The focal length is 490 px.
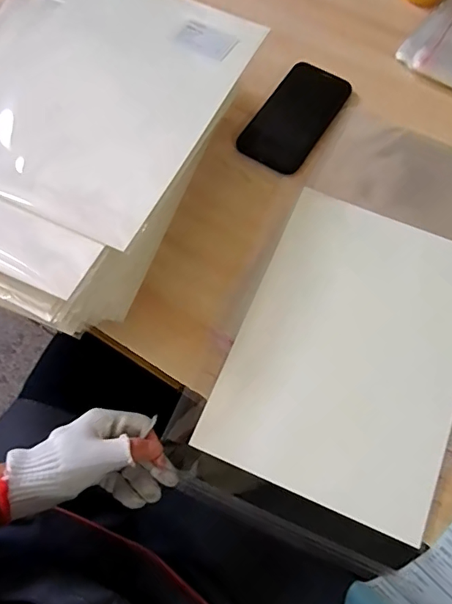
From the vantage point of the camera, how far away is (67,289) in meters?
0.386

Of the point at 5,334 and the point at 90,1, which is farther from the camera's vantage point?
the point at 5,334

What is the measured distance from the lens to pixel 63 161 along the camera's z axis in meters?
0.439

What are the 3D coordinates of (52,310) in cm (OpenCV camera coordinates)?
(-13.9, 0.7, 39.1)

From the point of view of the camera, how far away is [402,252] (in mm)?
493

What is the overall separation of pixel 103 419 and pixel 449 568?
1.028 ft

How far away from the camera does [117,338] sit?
1.516ft

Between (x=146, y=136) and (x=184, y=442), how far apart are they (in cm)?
28.1

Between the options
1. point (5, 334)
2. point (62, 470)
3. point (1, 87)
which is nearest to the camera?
point (62, 470)

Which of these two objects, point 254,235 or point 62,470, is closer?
point 62,470

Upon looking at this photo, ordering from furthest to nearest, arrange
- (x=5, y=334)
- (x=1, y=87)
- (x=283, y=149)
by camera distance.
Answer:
1. (x=5, y=334)
2. (x=283, y=149)
3. (x=1, y=87)

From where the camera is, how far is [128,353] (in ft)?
1.526

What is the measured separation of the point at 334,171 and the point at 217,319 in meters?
0.210

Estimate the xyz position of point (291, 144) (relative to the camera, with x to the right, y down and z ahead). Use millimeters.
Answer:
(72, -174, 547)

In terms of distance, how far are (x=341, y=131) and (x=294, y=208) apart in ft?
0.377

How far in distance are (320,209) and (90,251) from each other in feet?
0.809

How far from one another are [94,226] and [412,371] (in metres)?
0.313

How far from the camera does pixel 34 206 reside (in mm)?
421

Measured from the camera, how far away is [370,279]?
481 mm

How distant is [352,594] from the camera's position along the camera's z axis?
1.519ft

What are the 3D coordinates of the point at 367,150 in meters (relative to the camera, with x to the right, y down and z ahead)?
(0.156, -0.167, 0.543)

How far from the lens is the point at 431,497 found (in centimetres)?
41.1

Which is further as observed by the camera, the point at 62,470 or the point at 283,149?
the point at 283,149
